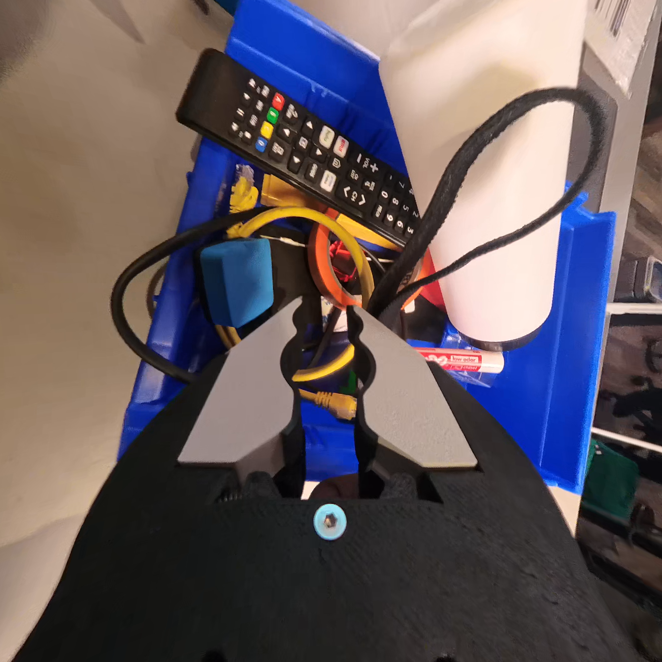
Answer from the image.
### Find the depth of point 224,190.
Looks like 17.9 centimetres.

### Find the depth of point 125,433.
Looks like 13.2 centimetres.

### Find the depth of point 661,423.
Looks like 134.3 centimetres.

